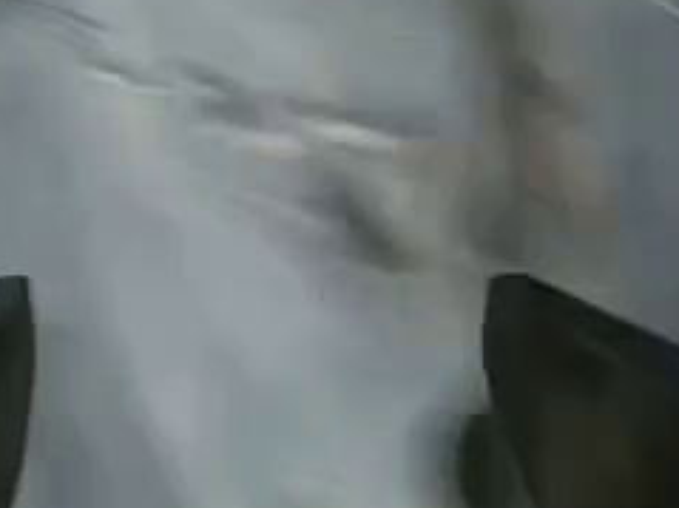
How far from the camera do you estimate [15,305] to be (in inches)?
3.74

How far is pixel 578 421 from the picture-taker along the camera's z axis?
9.2 centimetres

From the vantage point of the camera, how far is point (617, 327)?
3.76 inches

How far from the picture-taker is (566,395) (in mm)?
94

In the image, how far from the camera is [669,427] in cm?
8.0
